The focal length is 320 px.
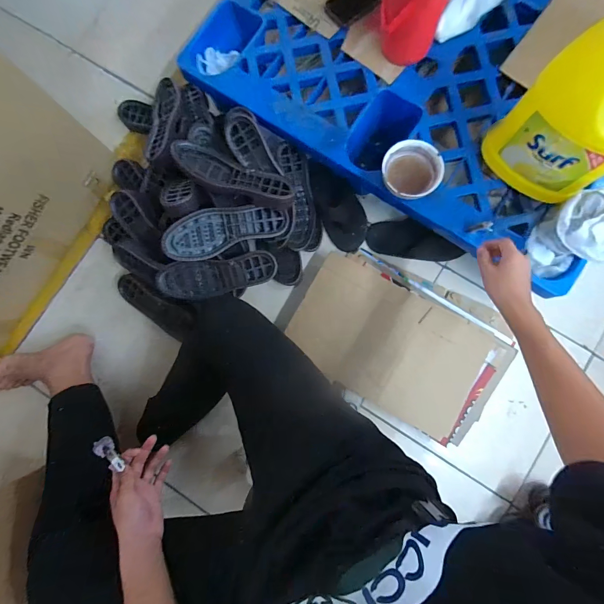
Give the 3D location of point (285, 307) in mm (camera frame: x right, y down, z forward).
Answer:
(-43, 13, 805)

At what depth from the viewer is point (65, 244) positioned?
30.76 inches

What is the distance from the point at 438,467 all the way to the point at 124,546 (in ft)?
2.07

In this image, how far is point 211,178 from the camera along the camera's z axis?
0.65 meters

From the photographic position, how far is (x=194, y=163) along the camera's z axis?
64.4 cm

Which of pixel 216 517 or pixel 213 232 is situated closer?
pixel 216 517

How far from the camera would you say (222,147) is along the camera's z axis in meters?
0.68

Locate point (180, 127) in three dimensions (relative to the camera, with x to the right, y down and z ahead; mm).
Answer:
(-278, -400, 733)

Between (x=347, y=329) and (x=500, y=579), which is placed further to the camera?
(x=347, y=329)

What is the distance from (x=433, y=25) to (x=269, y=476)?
0.88 meters

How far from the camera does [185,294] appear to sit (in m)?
0.71

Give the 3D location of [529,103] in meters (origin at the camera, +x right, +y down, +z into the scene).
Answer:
(0.375, -0.327, 0.527)

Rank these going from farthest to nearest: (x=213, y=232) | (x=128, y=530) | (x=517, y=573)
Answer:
(x=213, y=232) > (x=128, y=530) > (x=517, y=573)

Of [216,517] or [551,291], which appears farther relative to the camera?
[551,291]

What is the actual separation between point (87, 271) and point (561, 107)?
1032 mm

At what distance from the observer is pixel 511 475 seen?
72.7cm

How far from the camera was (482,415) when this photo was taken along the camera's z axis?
0.77 m

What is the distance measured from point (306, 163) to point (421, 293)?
411 mm

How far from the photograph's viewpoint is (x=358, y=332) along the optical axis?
733 millimetres

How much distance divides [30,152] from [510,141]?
2.967 feet

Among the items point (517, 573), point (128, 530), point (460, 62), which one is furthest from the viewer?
point (460, 62)

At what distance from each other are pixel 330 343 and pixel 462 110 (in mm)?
594

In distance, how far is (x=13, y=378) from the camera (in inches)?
30.47
